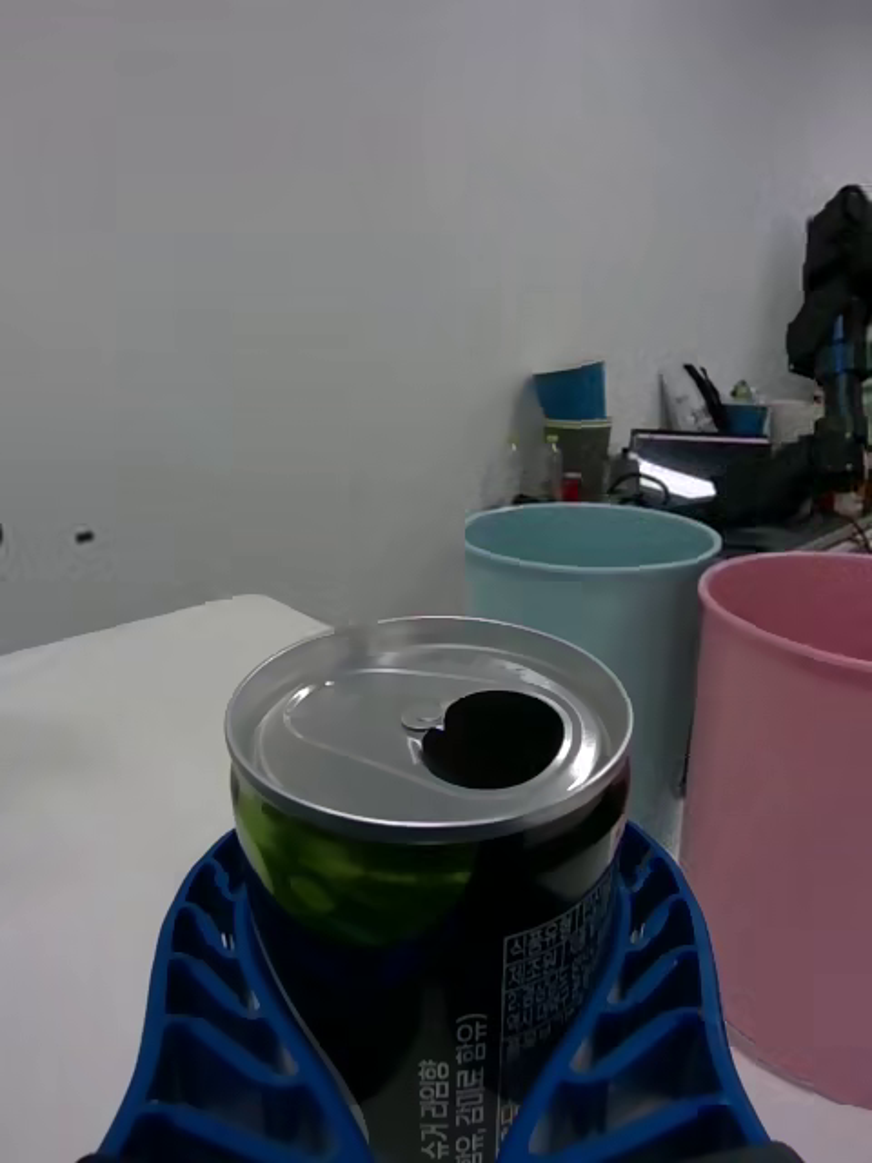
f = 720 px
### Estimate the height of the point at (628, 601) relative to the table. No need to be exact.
The point at (628, 601) is 0.20 meters above the table.

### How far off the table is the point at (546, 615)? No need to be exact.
Measured up from the table, the point at (546, 615) is at 0.19 meters.

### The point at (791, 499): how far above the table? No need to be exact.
Relative to the table, the height of the point at (791, 499) is 0.20 meters.

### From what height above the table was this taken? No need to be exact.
The lens's height over the table is 0.33 meters.

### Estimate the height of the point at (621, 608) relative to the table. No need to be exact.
The point at (621, 608) is 0.20 meters above the table.

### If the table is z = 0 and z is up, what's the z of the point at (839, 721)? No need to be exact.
Relative to the table, the height of the point at (839, 721) is 0.19 meters.

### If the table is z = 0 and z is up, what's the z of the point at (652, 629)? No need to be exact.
Measured up from the table, the point at (652, 629) is at 0.18 meters.

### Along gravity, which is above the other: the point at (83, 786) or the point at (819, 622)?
The one that's higher is the point at (819, 622).

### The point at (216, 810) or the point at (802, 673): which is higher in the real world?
The one that's higher is the point at (802, 673).

